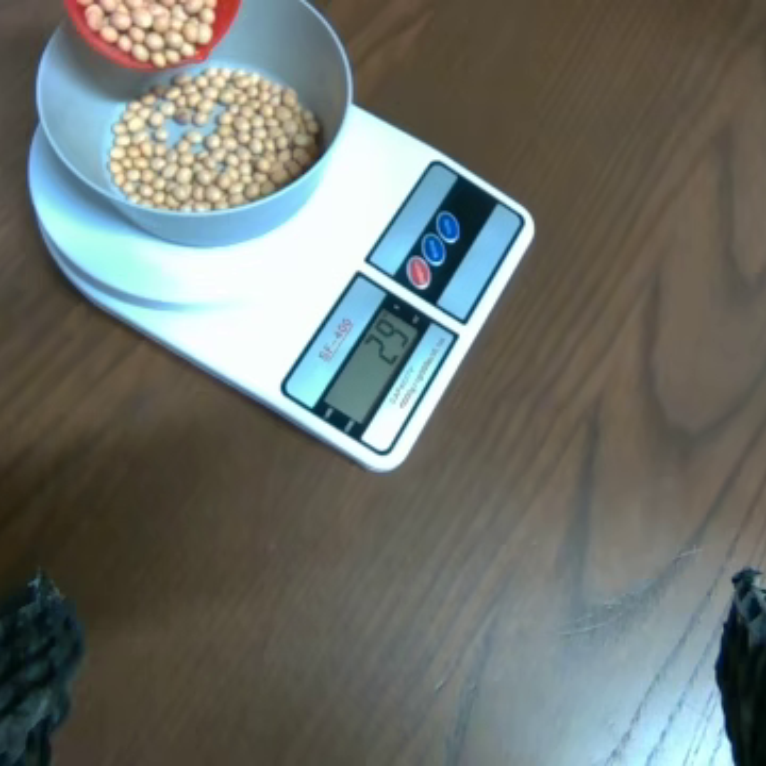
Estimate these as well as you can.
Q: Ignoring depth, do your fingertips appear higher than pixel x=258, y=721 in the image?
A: Yes.
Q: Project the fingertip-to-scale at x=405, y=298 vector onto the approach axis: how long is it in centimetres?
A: The scale at x=405, y=298 lies ahead of the gripper tips, along the gripper axis, by 23.5 cm.
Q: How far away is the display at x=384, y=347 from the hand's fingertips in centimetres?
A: Measured at the fingertips, my distance to the display at x=384, y=347 is 22.3 cm.
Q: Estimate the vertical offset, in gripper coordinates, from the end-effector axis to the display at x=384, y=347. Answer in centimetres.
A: The gripper's vertical error to the display at x=384, y=347, expressed in its own frame, is 5.1 cm down.
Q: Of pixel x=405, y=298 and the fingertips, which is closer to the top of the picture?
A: Pixel x=405, y=298 is closer to the top edge than the fingertips.
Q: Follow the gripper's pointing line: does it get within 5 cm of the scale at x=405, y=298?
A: Yes.
